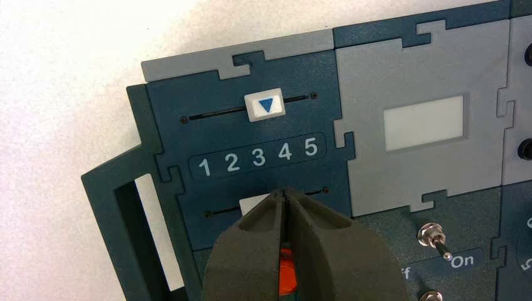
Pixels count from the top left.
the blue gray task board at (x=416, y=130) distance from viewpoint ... 15.9cm
